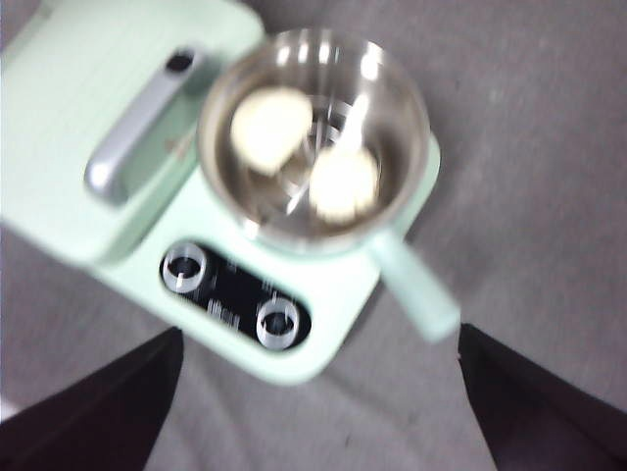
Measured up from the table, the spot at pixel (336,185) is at 12.1 centimetres.
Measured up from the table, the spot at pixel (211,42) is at 9.4 centimetres.
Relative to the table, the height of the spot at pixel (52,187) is 8.9 centimetres.
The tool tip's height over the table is 29.1 centimetres.
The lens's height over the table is 41.8 centimetres.
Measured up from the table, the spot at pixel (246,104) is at 12.5 centimetres.
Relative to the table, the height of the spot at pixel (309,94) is 10.9 centimetres.
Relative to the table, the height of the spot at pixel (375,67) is 13.8 centimetres.
